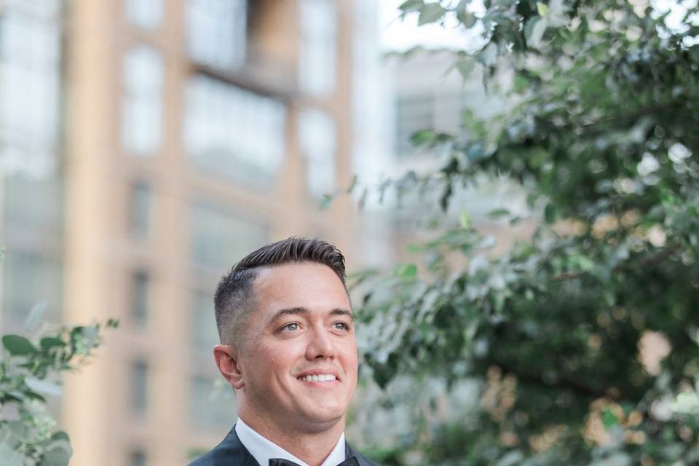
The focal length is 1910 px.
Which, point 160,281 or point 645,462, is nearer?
point 645,462

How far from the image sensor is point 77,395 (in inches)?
1849

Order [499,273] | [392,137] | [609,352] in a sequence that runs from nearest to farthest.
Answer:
[499,273] → [609,352] → [392,137]

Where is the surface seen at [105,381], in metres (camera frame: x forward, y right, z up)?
(46.83, -5.98, -3.64)

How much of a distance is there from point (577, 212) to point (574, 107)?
1667mm

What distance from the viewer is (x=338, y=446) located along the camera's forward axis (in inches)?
188

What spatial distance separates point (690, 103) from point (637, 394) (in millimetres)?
2672

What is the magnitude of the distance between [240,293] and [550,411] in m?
5.88

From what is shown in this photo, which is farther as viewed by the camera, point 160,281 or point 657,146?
point 160,281

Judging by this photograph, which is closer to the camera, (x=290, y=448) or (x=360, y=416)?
(x=290, y=448)

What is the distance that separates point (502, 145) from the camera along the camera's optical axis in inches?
307

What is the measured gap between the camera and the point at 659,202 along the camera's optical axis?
27.3ft

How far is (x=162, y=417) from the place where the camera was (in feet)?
162

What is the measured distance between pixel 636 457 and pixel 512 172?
4.87 ft

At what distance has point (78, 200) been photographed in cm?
4810

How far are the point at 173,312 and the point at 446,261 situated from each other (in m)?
41.7

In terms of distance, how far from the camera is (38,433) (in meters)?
6.21

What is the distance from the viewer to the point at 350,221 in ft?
197

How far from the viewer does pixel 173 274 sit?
51.2m

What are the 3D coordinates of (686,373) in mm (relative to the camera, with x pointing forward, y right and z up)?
(9812, 1726, -722)

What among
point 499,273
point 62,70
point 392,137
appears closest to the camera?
point 499,273

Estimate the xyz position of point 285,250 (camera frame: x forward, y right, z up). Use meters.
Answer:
(4.87, -0.16, -0.05)

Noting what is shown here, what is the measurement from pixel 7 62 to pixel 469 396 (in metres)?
36.4
